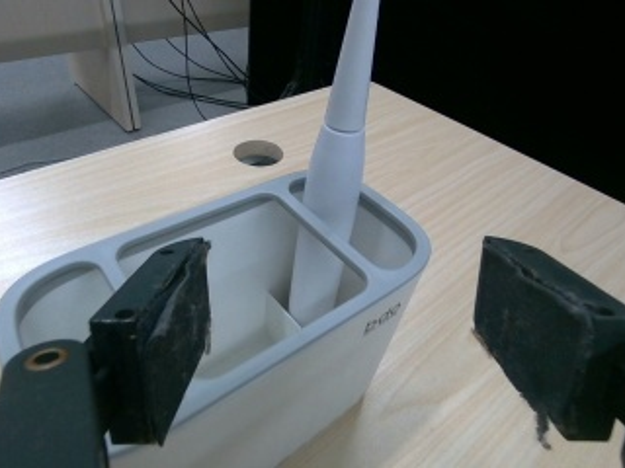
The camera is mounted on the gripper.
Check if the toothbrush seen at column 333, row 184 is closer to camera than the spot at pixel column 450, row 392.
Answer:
Yes
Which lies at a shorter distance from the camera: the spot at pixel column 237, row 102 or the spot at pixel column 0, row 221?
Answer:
spot at pixel column 0, row 221
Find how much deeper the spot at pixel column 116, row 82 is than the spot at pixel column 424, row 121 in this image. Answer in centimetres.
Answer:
96.8
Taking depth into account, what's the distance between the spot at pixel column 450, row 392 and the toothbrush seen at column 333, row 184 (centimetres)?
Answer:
15.8
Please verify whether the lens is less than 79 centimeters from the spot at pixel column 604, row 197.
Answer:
Yes
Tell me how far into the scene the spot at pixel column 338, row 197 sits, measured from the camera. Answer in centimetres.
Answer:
17.4
